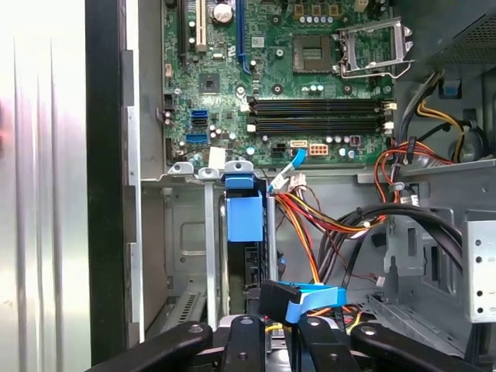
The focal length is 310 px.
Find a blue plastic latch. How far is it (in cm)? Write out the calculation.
Position in the image: (245, 211)
Edge pixels: (244, 198), (244, 241)
Apparent size = 241 - 198 = 43 px
Physical size ≈ 2.6 cm
Distance from the camera = focal length × physical size / apparent size = 310 × 2.6 / 43 = 18.7 cm
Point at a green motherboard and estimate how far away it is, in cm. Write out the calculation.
Position in the image: (290, 50)
Edge pixels: (163, 83), (391, 83)
Apparent size = 391 - 163 = 228 px
Physical size ≈ 24.5 cm
Distance from the camera = focal length × physical size / apparent size = 310 × 24.5 / 228 = 33.3 cm
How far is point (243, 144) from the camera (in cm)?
32.5
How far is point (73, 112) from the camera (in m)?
0.340
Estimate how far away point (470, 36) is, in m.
0.249
